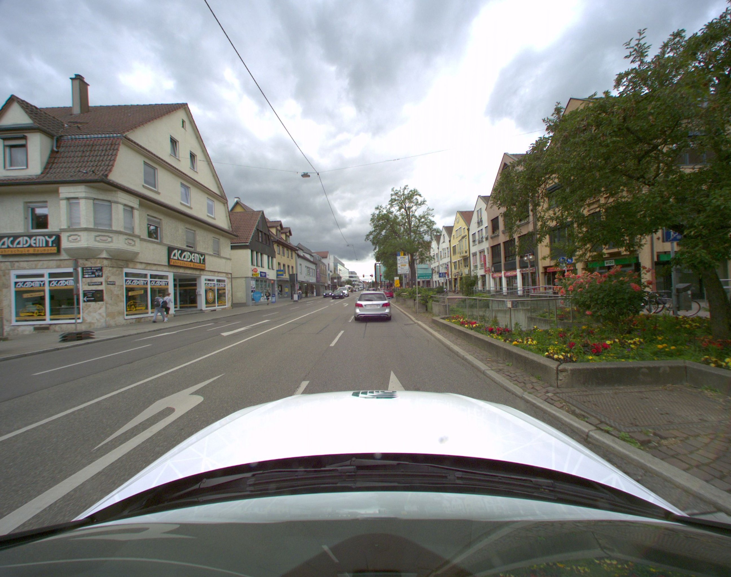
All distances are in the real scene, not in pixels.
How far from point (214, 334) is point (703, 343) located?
1269 cm

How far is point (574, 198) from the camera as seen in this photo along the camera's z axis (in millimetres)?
4306

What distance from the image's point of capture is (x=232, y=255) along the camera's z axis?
30.0 meters

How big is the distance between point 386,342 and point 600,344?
4761 mm

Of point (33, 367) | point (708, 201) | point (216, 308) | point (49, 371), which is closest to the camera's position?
point (708, 201)

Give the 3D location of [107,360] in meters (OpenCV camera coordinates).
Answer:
(-6.58, 1.82, 6.84)

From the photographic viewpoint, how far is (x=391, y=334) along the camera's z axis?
913cm

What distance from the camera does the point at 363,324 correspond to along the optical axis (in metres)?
12.1

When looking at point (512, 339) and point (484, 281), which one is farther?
point (484, 281)

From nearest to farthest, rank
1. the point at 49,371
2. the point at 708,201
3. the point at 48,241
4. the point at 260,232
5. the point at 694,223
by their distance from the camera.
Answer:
1. the point at 708,201
2. the point at 694,223
3. the point at 49,371
4. the point at 48,241
5. the point at 260,232

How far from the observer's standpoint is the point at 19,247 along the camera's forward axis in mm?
13570

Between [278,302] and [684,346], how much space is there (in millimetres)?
38097

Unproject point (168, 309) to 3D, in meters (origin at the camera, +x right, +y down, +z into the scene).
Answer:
(-11.48, 1.27, 15.52)

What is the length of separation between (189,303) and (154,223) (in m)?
10.7

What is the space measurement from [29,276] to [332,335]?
17.4 meters

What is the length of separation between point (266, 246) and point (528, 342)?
34.7 m

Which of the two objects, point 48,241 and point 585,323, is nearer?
point 585,323

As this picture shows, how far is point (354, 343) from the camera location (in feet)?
25.5

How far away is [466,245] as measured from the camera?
5062cm

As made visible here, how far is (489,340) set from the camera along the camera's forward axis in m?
5.92

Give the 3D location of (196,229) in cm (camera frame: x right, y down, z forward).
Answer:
(-1350, -436, 2115)

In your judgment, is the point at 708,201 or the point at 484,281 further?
the point at 484,281

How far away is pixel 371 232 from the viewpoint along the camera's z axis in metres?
42.3
